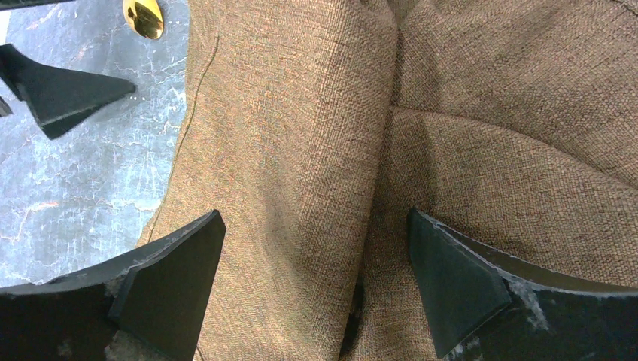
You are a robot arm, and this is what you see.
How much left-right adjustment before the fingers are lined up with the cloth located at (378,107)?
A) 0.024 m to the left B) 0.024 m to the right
B)
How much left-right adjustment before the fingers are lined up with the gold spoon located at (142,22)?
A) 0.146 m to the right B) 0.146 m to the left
B)
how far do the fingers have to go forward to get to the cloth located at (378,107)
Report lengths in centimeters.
1.4 cm.
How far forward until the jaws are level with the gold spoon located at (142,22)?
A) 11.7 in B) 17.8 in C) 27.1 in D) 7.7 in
D)
